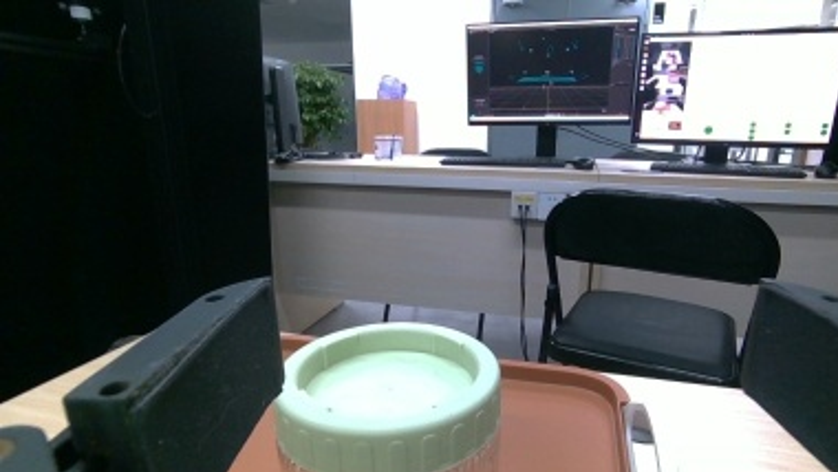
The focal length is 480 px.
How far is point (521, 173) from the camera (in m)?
1.487
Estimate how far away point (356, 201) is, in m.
1.656
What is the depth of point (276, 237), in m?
1.785
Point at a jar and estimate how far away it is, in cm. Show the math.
Location: (420, 411)
Edges: (276, 425), (499, 425)
Size in the image = 499 - 276 = 223 px
Real size ~ 7.0 cm
Depth = focal length * real size / size in the image = 480 * 7.0 / 223 = 15.1 cm
